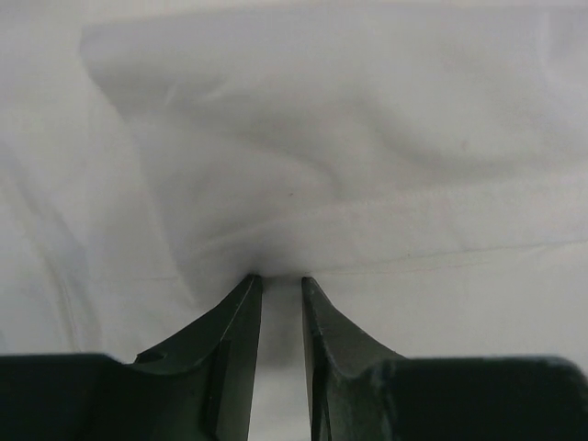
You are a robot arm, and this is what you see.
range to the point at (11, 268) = 141 mm
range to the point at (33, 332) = 152 mm
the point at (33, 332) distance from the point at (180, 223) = 84 mm
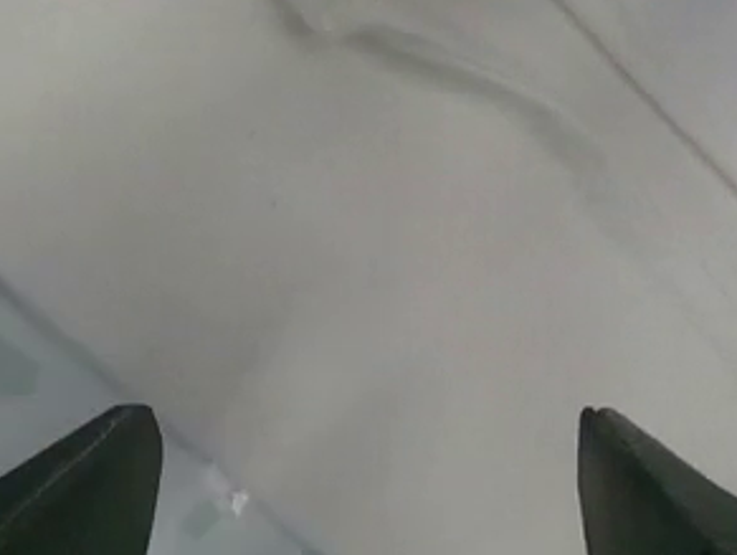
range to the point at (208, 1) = 207 mm
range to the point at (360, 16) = 215 mm
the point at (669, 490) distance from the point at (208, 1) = 145 mm
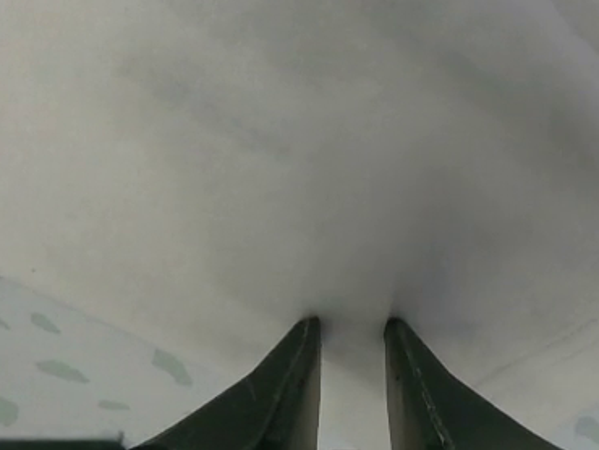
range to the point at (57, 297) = 150 mm
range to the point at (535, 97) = 101 mm
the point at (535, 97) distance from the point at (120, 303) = 100 mm
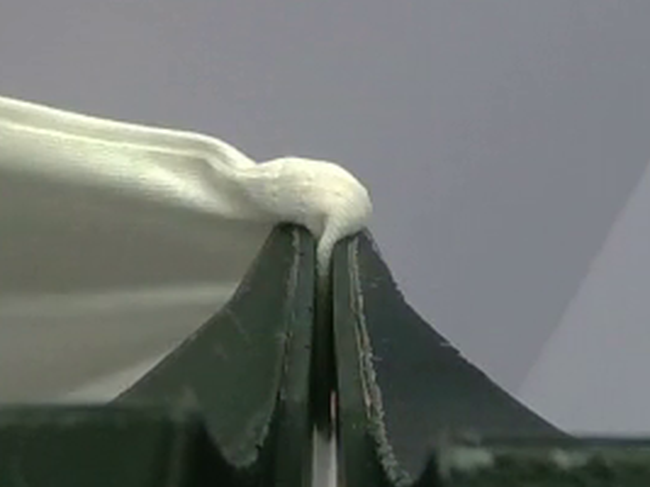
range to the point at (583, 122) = 692 mm
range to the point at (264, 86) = 612 mm
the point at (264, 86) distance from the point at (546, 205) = 254 mm
